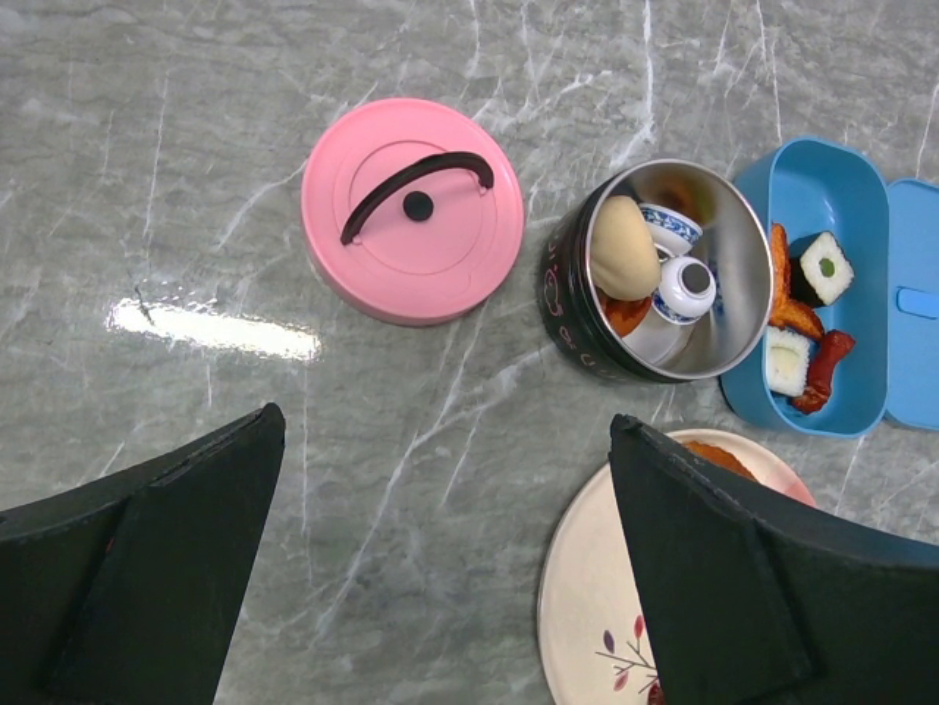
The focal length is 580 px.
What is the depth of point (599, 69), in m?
0.372
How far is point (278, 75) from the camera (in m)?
0.311
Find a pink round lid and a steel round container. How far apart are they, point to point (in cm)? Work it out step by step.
Pink round lid: at (413, 206), depth ≈ 30.6 cm
Steel round container: at (731, 246), depth ≈ 33.2 cm
Difference in the image plane ≈ 18.3 cm
Depth difference = 33.2 - 30.6 = 2.6 cm
Total distance = √(difference in the image plane² + depth difference²) = √(18.3² + 2.6²) = 18.5 cm
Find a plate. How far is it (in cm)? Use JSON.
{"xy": [597, 661], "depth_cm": 32.3}
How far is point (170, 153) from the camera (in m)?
0.292
